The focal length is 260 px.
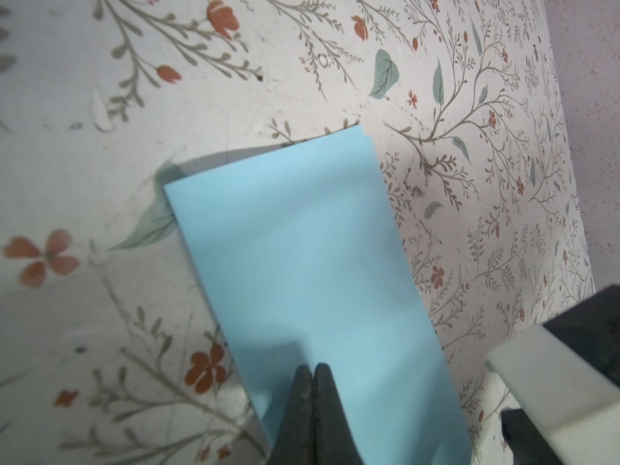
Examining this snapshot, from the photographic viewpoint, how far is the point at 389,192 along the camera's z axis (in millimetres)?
138

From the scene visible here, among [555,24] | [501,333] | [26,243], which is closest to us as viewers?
[26,243]

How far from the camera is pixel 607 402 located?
6.2 centimetres

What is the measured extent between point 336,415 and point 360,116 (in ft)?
0.389

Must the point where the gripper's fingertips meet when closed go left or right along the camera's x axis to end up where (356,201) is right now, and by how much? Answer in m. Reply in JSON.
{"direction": "right", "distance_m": 0.022}

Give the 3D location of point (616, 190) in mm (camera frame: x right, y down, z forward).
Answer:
(502, -64, 420)

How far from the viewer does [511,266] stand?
0.229 m

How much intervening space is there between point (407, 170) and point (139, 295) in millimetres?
138

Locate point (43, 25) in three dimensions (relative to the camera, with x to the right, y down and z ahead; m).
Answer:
(-0.067, -0.049, 0.065)

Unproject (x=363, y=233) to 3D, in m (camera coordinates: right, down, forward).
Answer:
(0.026, 0.001, 0.125)

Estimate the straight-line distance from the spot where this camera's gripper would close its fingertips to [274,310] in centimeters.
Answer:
2.7

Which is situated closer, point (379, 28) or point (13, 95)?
point (13, 95)

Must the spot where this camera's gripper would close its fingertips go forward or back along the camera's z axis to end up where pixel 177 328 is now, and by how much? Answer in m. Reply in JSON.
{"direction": "back", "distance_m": 0.017}

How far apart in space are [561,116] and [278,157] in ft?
1.678

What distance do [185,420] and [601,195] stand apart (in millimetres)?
647

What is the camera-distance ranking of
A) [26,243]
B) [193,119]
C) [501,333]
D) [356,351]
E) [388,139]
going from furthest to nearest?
[501,333] → [388,139] → [356,351] → [193,119] → [26,243]

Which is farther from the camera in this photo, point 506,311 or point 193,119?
point 506,311

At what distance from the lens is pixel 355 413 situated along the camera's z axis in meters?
0.118

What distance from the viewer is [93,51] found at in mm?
71

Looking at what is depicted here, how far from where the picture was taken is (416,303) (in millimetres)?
144

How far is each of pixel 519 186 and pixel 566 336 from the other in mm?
234

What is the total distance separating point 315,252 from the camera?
109 mm

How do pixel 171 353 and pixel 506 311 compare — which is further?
pixel 506 311

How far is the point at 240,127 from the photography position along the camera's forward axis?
0.093 meters

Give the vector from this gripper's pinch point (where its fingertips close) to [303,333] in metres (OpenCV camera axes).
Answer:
(-0.003, -0.013, 0.008)

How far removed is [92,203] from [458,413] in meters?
0.209

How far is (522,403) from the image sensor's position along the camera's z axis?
74 mm
